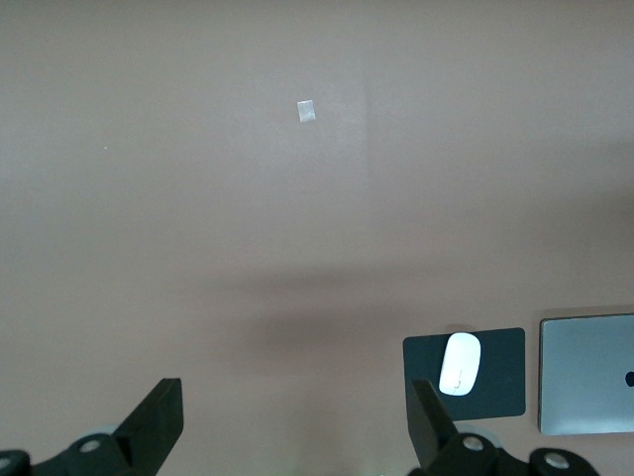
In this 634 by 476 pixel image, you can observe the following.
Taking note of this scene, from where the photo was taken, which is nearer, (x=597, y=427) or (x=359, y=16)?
(x=359, y=16)

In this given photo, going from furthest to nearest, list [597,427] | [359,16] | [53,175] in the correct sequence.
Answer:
[597,427], [53,175], [359,16]

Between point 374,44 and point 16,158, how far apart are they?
594mm

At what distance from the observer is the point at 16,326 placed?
655 millimetres

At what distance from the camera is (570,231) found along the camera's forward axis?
2.024ft

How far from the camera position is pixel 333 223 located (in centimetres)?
62.0

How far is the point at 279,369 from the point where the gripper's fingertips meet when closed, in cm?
52.4

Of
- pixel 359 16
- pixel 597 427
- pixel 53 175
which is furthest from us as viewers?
pixel 597 427

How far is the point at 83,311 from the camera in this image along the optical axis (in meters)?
0.65

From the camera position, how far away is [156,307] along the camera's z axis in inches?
25.45

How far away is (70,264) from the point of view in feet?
2.09

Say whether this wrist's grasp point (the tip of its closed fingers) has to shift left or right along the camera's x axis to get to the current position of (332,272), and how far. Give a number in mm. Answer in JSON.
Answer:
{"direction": "right", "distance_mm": 30}

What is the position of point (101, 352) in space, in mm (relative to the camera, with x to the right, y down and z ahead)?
(-379, 191, 660)

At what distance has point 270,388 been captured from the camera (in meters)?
0.67

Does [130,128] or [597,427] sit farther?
[597,427]

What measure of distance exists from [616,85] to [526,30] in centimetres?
16.3

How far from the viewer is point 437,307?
640 mm

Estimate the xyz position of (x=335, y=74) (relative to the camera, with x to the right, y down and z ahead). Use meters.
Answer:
(0.023, -0.255, 0.584)

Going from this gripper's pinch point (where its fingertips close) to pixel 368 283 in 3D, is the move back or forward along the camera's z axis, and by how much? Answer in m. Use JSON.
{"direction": "forward", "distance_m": 0.471}

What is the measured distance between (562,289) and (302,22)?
1.948ft

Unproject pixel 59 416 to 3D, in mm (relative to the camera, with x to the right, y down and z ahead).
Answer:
(-465, 312, 680)

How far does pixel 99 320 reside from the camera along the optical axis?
25.65 inches

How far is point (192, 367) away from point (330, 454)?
0.955 ft

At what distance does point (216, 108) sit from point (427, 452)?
0.58 meters

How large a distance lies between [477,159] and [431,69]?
155 millimetres

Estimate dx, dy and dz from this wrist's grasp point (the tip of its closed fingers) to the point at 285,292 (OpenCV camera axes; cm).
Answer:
(-4.7, 2.0, 47.5)
